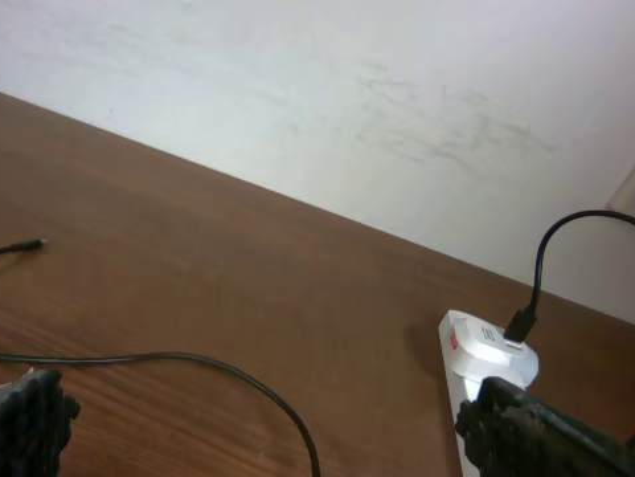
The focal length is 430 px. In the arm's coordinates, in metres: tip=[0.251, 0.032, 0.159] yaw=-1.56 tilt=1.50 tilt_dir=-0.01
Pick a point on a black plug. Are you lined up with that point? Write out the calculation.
Black plug: at (524, 318)
Where the gripper would land if it went straight down: below the picture
Offset right in the picture ≈ 0.239 m
Offset up in the picture ≈ 0.212 m
Picture right, in the arm's axes = (cos(yaw), sin(yaw)) = (cos(-1.56), sin(-1.56)) = (0.011, -1.000)
Picture up, in the arm's axes = (-sin(yaw), cos(yaw)) = (1.000, 0.011)
Move = offset right * picture right + offset up * picture up = 0.239 * (0.011, -1.000) + 0.212 * (1.000, 0.011) = (0.215, -0.237) m
New position = tip + move = (0.251, 0.032) + (0.215, -0.237) = (0.466, -0.205) m
Length of the move = sqrt(0.215^2 + (-0.237)^2) = 0.320 m
Lined up (within 0.02 m)? 0.320 >= 0.02, so no
